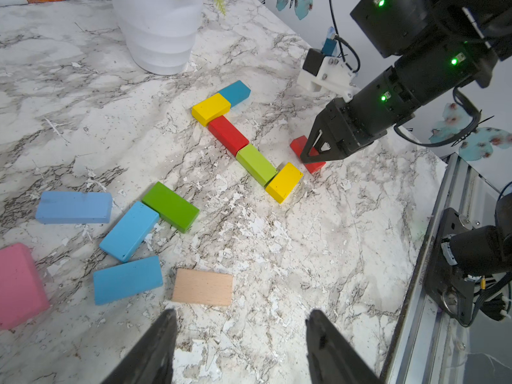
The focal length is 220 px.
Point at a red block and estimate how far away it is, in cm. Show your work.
Location: (232, 139)
Endpoints: (213, 119), (241, 148)
Apparent span = √((241 − 213)² + (148 − 119)²) = 40 px
Real span ≈ 6.1 cm
Distance from the camera = focal length × real span / apparent span = 220 × 6.1 / 40 = 33.5 cm
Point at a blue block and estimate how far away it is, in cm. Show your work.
Location: (63, 207)
Endpoints: (73, 191), (73, 223)
Apparent span = 223 − 191 = 32 px
Real span ≈ 3.1 cm
Distance from the camera = focal length × real span / apparent span = 220 × 3.1 / 32 = 21.3 cm
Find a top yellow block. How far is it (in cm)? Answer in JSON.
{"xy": [215, 106], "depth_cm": 34.2}
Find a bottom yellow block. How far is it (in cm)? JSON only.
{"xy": [287, 178], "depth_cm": 32.0}
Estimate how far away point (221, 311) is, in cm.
22.9
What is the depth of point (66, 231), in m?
0.220
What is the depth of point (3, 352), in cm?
17.2
